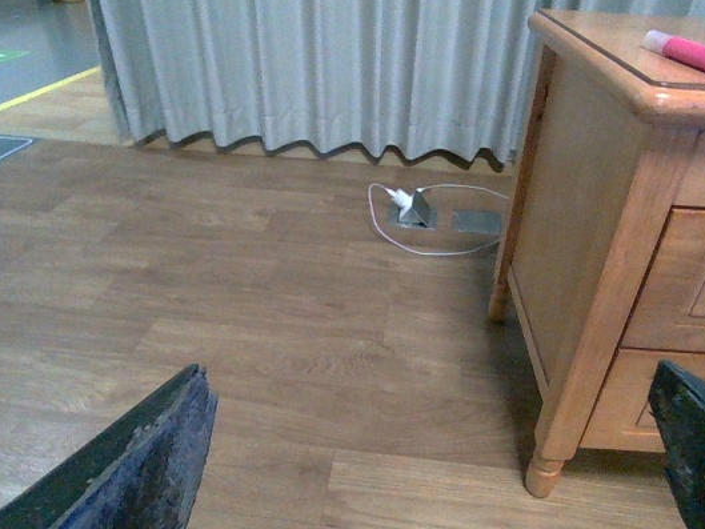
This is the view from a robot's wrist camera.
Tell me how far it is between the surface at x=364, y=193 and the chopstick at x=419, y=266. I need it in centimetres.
This photo doesn't show any chopstick.
